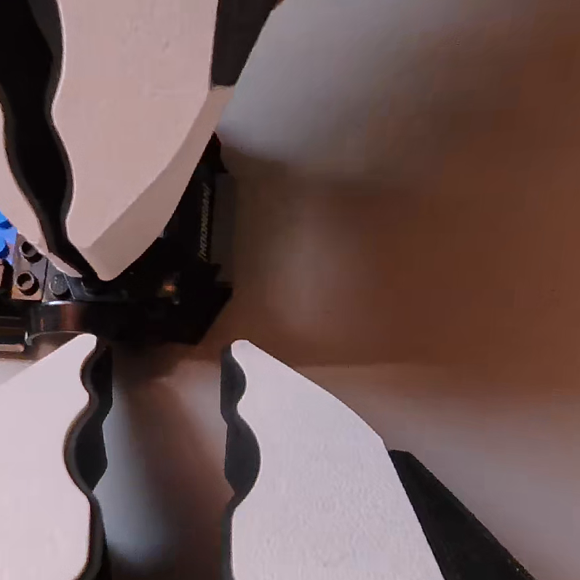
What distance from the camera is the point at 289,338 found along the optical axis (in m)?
0.153

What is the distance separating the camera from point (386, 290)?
16.2 cm

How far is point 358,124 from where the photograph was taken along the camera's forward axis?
184 millimetres

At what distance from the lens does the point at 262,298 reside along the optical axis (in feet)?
0.514

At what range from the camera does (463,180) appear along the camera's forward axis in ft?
0.588

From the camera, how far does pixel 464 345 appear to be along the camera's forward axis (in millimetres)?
158

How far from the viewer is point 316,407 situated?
4.11 inches
